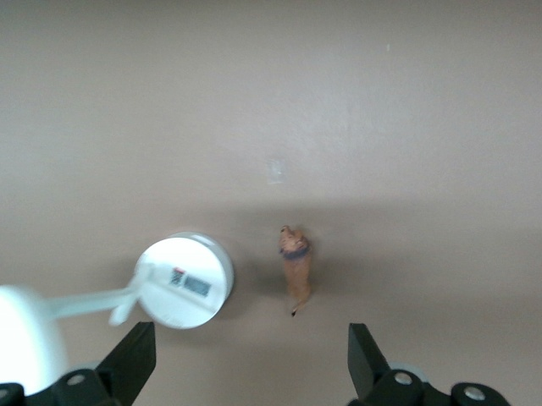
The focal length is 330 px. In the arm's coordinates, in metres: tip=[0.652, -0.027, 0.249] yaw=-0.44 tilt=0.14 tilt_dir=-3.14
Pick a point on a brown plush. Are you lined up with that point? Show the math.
Brown plush: pixel (296, 249)
Going straight down, the gripper lands at: (286, 240)
Gap right in the image ≈ 0.011 m
Gap up in the image ≈ -0.009 m
Image right, in the arm's axes = (cos(yaw), sin(yaw)) = (cos(-0.44), sin(-0.44)) = (0.905, -0.426)
Image up, in the arm's axes = (-sin(yaw), cos(yaw)) = (0.426, 0.905)
Move = gap right × image right + gap up × image up = 0.011 × (0.905, -0.426) + (-0.009) × (0.426, 0.905) = (0.006, -0.013) m
New position = tip + move = (0.652, -0.027) + (0.006, -0.013) = (0.658, -0.040) m
Length of the move = √(0.006² + (-0.013)²) = 0.014 m
Lined up (within 0.02 m)? 0.014 < 0.02, so yes
